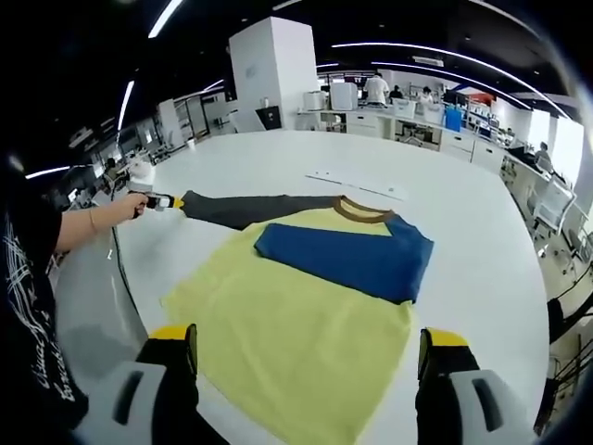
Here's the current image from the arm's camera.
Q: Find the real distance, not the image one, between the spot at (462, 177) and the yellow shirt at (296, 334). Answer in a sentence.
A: Measured point to point, the spot at (462, 177) and the yellow shirt at (296, 334) are 76.1 centimetres apart.
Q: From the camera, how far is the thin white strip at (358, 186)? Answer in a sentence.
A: In this image, the depth of the thin white strip at (358, 186) is roughly 49.7 centimetres.
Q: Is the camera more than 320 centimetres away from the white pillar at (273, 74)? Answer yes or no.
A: No
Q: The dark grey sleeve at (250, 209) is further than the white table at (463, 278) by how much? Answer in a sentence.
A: The depth of the dark grey sleeve at (250, 209) minus the depth of the white table at (463, 278) comes out to 20.6 centimetres.
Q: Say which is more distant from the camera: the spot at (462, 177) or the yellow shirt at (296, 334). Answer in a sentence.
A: Of the two, the spot at (462, 177) and the yellow shirt at (296, 334), the farther is the spot at (462, 177).
